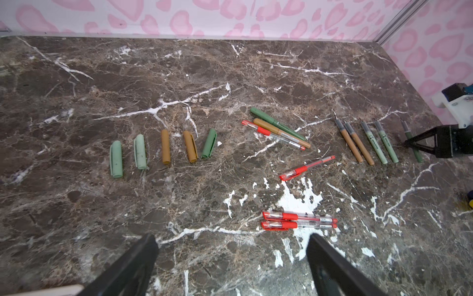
After a 40 centimetres push forward along its pointing axis, is the end effector still shy of the single red pen at (303, 169)? Return JSON.
=> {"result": false}
The single red pen at (303, 169) left of the gripper? Return JSON.
=> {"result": false}
